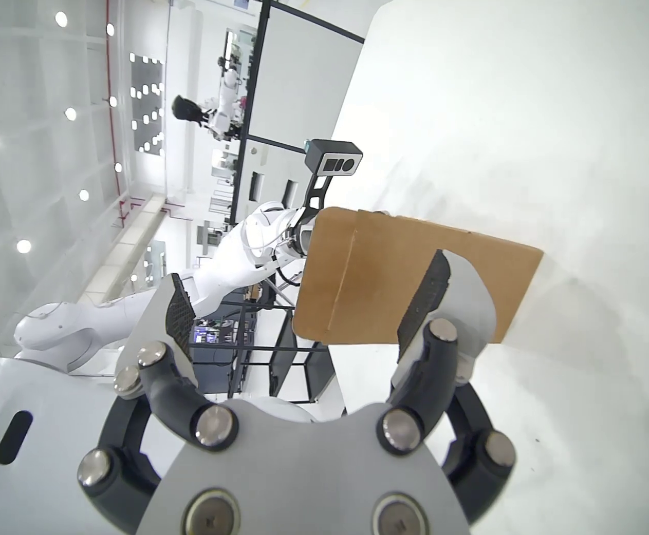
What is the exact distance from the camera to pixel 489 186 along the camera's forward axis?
0.747ft

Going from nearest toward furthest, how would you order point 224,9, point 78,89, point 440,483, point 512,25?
point 440,483 → point 512,25 → point 78,89 → point 224,9

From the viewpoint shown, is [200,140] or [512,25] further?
[200,140]

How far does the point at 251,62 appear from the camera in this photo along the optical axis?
0.664 meters

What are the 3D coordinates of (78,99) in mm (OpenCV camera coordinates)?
(-4482, -3054, 3869)

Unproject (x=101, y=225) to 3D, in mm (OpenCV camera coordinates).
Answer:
(-4586, -850, 4702)

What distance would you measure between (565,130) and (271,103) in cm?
79.1

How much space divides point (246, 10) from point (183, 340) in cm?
679.7

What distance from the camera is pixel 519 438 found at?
7.04 inches

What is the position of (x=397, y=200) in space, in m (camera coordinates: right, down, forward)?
(0.103, -0.096, 0.355)

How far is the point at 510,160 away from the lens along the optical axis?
21.1 centimetres

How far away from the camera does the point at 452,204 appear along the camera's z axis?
0.265m

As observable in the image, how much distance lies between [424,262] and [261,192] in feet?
2.966

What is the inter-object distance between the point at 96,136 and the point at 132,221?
1791 mm

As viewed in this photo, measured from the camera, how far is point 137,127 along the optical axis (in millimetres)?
5020

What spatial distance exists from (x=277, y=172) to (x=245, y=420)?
950 mm

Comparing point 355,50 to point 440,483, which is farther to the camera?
point 355,50

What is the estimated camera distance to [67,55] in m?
3.444

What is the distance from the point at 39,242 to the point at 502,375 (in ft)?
19.280

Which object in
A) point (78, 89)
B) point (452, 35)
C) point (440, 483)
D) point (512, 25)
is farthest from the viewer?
point (78, 89)

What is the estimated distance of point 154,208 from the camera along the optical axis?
5409 millimetres

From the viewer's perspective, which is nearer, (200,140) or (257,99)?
(257,99)

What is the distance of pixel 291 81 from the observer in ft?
2.360
